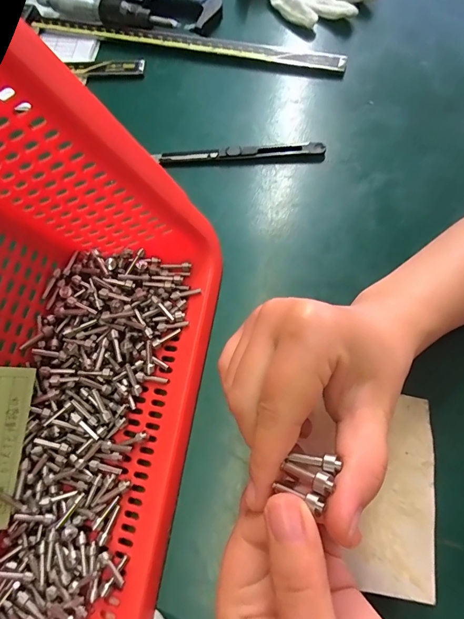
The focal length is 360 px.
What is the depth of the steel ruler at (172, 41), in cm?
34.7
